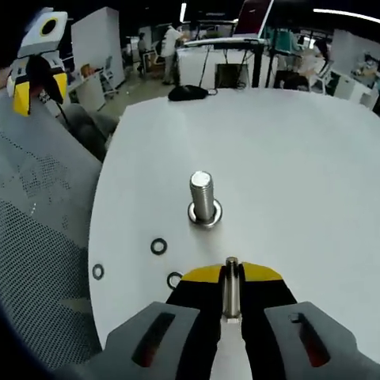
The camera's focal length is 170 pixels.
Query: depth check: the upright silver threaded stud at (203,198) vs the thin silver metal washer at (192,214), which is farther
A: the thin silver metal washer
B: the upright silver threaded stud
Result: A
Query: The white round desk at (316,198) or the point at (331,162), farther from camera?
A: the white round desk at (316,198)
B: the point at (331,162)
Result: B
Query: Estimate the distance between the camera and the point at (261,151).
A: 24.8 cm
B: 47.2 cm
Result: A
